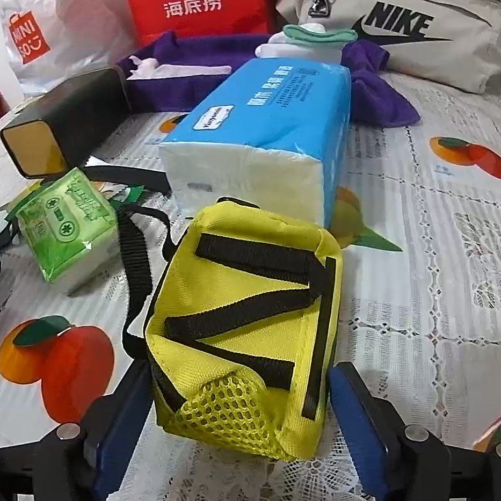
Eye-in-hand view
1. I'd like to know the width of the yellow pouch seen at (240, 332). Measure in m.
About 0.072 metres
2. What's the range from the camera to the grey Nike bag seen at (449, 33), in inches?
About 11.1 inches
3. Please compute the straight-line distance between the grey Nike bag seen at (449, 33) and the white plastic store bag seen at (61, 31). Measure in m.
About 0.575 metres
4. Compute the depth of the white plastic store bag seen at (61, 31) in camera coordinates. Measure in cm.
About 35.5 centimetres
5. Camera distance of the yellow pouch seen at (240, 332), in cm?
About 12.8 centimetres
